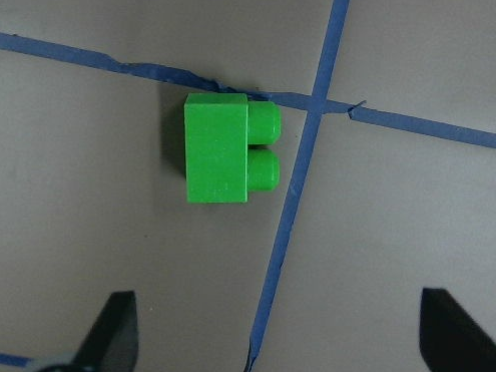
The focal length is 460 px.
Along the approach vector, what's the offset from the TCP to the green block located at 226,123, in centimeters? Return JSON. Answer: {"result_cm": 11.4}
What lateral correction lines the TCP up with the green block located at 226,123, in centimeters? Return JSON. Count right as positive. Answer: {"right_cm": -2.1}
